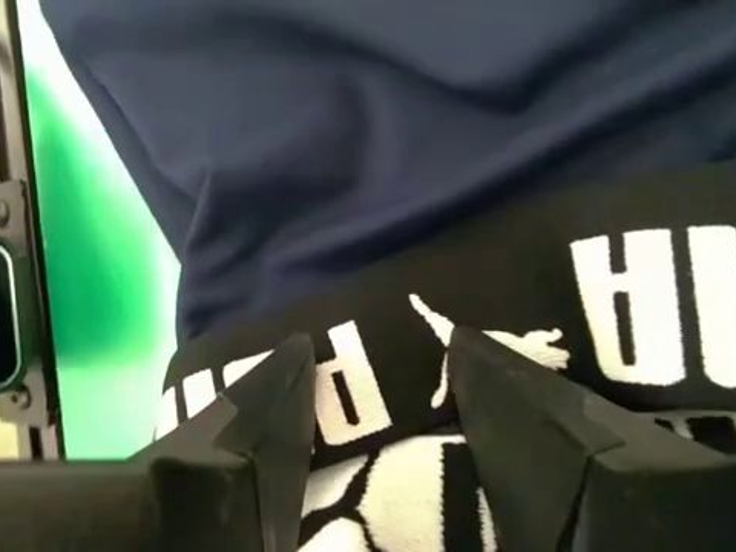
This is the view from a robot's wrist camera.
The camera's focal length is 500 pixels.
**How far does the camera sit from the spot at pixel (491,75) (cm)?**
roughly 10 centimetres

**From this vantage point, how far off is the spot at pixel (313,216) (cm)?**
roughly 11 centimetres

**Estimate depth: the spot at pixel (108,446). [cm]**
roughly 14 centimetres

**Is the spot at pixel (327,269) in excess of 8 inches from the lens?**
no

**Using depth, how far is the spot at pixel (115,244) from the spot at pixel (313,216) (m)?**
roughly 0.06 metres

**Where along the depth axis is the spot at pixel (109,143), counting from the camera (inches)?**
roughly 5 inches

